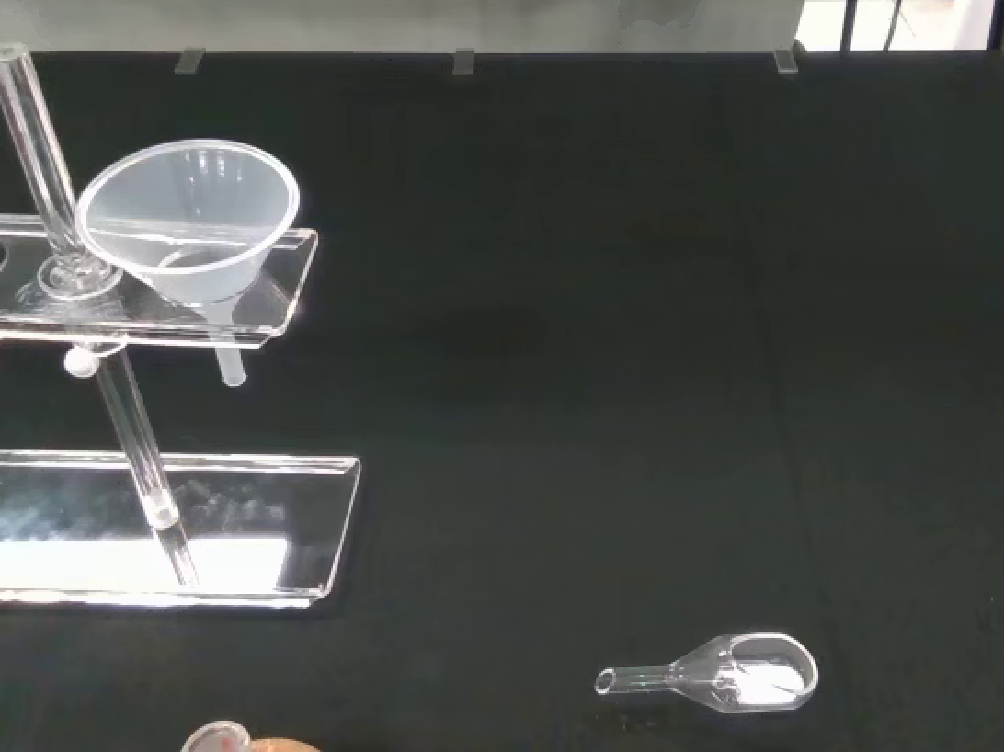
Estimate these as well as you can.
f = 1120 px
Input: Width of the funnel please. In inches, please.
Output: 3.2
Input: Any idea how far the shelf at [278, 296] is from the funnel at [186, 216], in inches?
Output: 2.4
